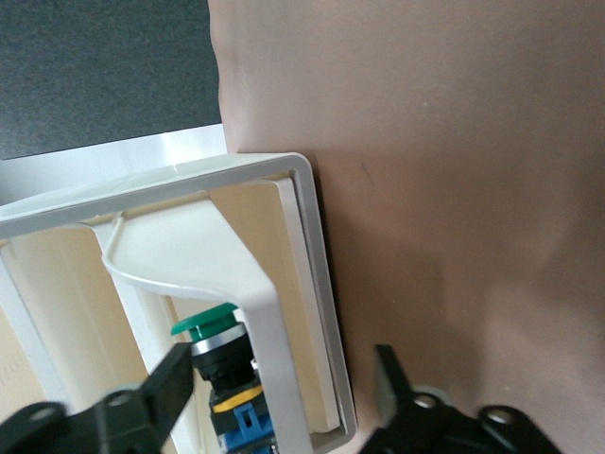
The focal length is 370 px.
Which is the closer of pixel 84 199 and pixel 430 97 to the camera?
pixel 430 97

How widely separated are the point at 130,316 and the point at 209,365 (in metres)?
0.131

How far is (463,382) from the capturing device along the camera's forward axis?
0.174 m

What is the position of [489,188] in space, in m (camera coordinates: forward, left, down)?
(0.131, -0.066, -0.015)

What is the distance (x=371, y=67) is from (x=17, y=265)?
257 millimetres

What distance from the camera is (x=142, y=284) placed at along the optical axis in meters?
0.148

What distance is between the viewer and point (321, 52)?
23.1 centimetres

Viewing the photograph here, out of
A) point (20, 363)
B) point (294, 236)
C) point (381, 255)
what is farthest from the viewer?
point (20, 363)

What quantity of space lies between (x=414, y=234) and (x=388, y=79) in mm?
75

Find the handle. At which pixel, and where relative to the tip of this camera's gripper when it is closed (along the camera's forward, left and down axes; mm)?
(189, 270), offset (-14, 37, -46)

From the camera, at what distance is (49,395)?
0.845 feet

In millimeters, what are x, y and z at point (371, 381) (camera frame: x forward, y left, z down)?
(294, -53, 121)

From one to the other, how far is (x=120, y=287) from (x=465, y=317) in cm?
22.4

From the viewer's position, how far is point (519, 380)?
0.140m

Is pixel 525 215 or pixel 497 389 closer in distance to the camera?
pixel 525 215

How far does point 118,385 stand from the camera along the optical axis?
0.384 meters

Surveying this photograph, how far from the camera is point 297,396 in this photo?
0.135 m

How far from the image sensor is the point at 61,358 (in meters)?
0.271
